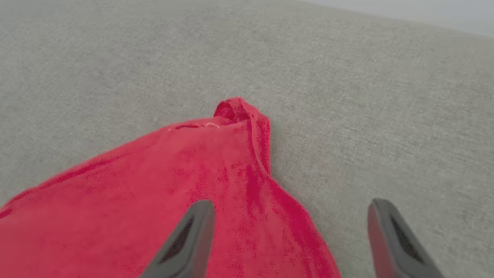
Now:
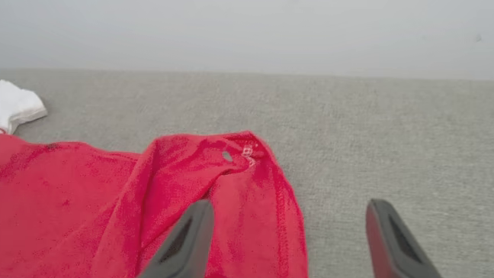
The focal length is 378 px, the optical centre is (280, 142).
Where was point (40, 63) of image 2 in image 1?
out of view
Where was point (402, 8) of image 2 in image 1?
out of view
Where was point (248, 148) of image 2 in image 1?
moved
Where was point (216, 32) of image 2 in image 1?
out of view
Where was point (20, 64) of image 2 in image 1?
out of view
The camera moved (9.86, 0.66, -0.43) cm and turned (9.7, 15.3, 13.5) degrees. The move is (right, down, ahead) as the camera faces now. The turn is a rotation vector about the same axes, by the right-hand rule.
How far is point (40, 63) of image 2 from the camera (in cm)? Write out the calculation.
Same point in image 1: out of view, so can't triangulate
Depth ≈ 57.8 cm
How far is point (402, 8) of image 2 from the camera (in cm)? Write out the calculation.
Same point in image 1: out of view, so can't triangulate
Depth ≈ 46.9 cm
